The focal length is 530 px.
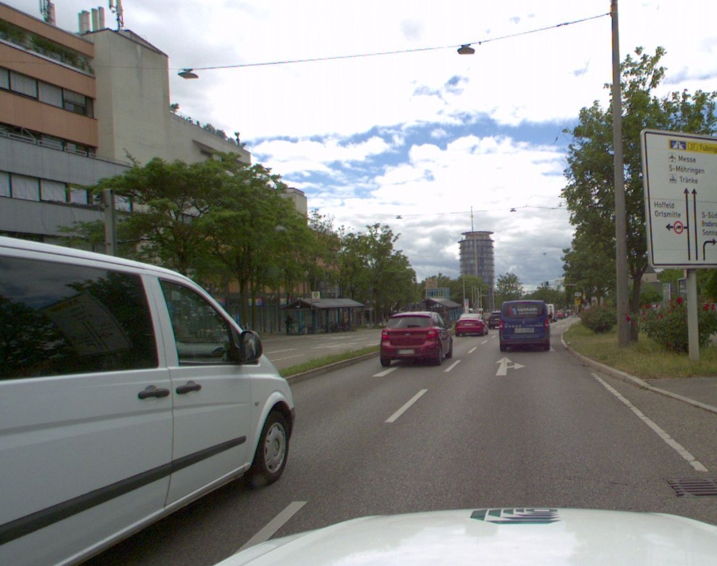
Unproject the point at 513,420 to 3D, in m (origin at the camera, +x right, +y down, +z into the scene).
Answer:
(2.10, 1.86, 6.95)

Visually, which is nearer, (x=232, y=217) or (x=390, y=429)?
(x=390, y=429)

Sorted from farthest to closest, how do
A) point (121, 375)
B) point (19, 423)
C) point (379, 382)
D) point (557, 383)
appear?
point (379, 382), point (557, 383), point (121, 375), point (19, 423)

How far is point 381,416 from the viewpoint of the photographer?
778cm

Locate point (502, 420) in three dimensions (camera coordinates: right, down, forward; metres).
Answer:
(1.95, 1.85, 7.00)

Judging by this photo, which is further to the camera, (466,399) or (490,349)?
(490,349)

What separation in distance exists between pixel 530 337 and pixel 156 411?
634 inches

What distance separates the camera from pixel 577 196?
18.4 meters

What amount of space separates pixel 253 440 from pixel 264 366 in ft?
2.46

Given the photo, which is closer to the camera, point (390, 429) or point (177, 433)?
point (177, 433)

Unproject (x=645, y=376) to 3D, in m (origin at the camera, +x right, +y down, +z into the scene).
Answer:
(5.46, 1.77, 9.17)

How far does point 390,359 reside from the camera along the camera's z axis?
14.8 m

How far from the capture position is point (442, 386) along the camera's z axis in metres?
10.4

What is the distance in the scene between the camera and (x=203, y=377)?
4.05 m

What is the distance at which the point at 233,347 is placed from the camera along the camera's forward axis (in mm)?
4395

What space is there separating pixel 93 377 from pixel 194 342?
1157mm

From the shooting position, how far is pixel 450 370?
43.4ft

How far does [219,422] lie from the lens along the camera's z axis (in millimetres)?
4218

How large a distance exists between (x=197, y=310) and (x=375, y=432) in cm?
318

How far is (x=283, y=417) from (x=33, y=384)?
2786 mm

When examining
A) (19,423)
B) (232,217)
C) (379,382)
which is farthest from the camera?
(232,217)

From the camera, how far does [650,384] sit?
8563 mm

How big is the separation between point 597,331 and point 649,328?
13845mm
